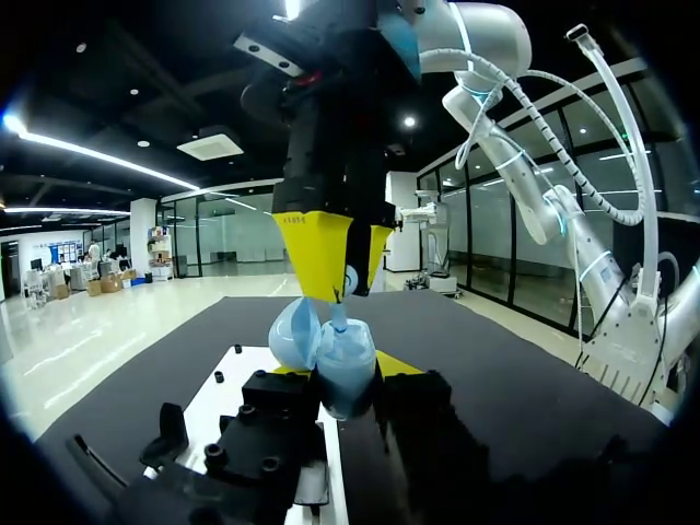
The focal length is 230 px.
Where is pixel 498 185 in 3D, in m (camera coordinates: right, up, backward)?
(2.061, 1.156, -2.668)

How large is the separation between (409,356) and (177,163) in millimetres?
5400

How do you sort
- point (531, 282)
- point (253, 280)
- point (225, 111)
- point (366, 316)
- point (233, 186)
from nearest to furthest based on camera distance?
point (366, 316) → point (531, 282) → point (225, 111) → point (253, 280) → point (233, 186)

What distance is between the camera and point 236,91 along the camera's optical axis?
6.584 feet

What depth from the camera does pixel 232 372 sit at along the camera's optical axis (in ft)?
0.81

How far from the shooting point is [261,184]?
16.048 feet

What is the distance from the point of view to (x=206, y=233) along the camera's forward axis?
4735mm

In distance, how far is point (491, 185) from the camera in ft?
9.21

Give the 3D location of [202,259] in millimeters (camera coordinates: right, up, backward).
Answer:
(-3650, 162, -4729)

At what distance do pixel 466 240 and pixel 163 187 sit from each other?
7.08 metres

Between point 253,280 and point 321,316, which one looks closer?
point 321,316

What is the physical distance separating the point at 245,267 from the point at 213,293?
1.61 metres

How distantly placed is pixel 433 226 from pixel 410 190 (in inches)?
74.85

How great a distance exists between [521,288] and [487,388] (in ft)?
9.37

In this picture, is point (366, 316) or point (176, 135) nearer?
point (366, 316)

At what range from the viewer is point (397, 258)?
4507 millimetres

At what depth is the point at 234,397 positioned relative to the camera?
19.9 centimetres

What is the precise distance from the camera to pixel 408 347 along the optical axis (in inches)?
13.45

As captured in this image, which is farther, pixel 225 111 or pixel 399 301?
pixel 225 111

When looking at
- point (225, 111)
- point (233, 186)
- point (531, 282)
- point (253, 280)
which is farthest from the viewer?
point (233, 186)

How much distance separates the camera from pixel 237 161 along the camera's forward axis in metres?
4.08

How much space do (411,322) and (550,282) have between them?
2.49 meters

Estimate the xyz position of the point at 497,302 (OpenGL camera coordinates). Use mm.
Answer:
(1894, -475, -2593)
